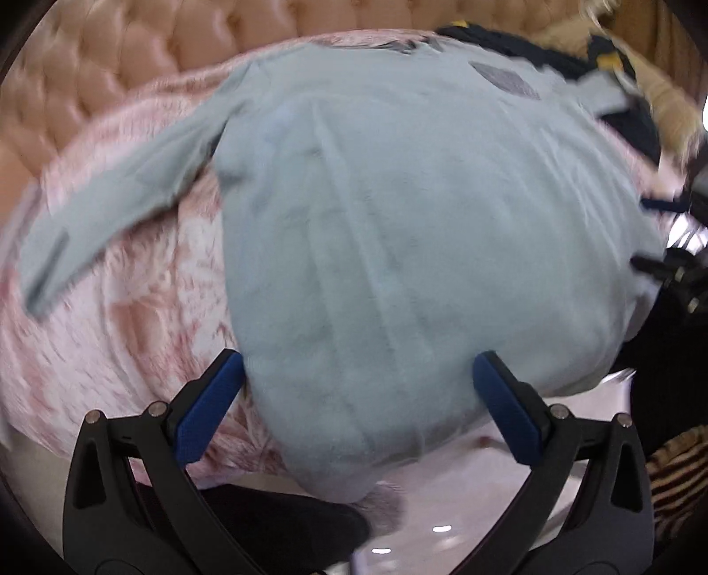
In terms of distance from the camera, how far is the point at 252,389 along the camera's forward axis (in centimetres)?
11.2

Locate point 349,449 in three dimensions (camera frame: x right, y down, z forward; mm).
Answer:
(-3, 73, 99)

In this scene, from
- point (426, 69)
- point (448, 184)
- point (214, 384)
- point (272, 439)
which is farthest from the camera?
point (426, 69)

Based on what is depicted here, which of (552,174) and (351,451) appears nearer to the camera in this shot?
(351,451)

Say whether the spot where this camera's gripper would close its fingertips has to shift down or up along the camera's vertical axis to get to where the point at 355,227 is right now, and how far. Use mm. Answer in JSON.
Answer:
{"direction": "up", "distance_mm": 59}

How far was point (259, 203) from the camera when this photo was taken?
5.38 inches

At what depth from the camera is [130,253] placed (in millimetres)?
151

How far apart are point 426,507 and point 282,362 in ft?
2.26

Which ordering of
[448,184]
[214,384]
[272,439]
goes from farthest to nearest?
[448,184], [272,439], [214,384]

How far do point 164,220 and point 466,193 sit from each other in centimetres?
21.1

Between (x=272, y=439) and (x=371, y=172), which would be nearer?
(x=272, y=439)

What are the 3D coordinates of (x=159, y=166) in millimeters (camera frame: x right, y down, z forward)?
(-165, -93, 170)

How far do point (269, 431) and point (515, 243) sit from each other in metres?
0.15

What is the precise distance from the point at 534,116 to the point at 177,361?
346mm

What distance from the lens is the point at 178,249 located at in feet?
0.49

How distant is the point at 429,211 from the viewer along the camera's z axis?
0.13 meters

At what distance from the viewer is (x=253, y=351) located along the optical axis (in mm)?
114

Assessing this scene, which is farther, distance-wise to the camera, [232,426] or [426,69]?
[426,69]

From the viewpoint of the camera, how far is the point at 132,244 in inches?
6.06

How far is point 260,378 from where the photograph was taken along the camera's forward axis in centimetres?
11.0

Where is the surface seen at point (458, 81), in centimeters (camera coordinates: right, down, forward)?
(10.2, -19.5, 20.5)

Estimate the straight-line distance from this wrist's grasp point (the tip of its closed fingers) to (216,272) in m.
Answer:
0.09

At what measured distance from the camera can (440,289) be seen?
11.9 centimetres

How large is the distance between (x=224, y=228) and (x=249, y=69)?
0.24 metres

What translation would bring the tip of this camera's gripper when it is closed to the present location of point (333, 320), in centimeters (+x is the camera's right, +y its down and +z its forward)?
(-0.9, -1.7, -1.6)

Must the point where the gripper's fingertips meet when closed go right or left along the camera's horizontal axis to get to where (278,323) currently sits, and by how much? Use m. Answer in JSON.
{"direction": "left", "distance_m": 0.034}

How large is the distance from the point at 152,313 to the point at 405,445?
162 mm
